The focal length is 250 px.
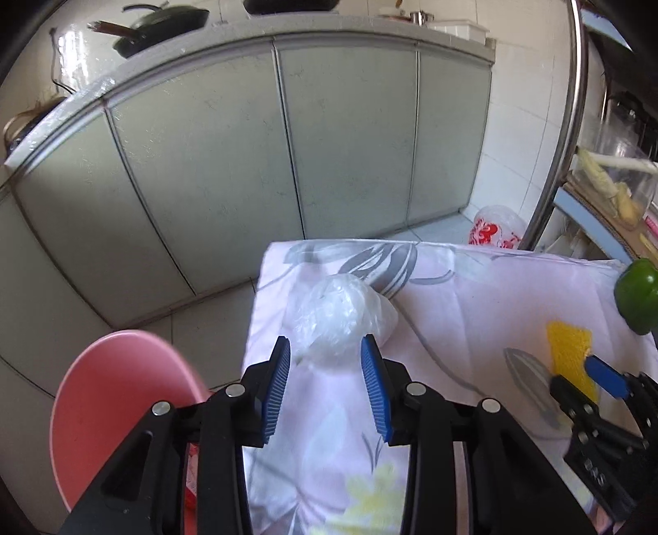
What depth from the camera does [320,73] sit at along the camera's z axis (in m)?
0.443

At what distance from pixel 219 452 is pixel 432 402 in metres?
0.065

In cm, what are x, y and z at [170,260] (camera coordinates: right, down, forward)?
(-44.7, -5.5, 62.4)

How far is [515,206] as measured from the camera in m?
0.762

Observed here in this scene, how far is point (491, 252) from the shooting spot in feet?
0.670

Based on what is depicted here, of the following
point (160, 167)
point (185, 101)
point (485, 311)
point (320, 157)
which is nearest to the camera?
point (485, 311)

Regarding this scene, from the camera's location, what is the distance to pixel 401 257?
0.210 metres

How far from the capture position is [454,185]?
0.879 m

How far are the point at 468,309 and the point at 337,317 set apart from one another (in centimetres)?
11.9

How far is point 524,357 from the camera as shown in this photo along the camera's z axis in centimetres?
15.1

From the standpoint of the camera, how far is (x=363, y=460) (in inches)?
4.84

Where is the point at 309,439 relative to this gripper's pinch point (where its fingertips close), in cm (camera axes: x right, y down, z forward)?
(-1.1, 6.3, 0.2)

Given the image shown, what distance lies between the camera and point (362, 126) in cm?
58.6

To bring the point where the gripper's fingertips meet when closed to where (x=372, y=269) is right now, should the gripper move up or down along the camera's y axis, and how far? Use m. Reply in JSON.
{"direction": "up", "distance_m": 0.043}

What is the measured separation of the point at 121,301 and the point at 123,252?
0.201 meters

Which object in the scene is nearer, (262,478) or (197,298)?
(262,478)

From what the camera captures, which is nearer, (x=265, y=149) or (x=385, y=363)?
(x=385, y=363)

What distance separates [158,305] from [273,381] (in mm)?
822

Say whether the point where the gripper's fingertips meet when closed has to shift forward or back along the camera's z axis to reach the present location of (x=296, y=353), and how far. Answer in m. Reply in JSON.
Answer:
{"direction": "forward", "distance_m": 0.036}

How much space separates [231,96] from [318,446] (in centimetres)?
60.5

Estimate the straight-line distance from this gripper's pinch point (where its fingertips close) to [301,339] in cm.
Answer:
2.3

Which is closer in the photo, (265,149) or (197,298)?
(265,149)

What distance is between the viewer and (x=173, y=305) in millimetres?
735

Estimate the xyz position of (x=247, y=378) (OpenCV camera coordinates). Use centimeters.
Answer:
(-3.0, 3.7, 8.7)

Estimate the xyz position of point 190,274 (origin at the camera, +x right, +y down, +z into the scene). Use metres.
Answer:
(-0.413, -0.016, 0.687)

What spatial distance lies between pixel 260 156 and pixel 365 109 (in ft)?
0.980

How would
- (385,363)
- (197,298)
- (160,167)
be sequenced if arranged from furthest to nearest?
(197,298), (160,167), (385,363)
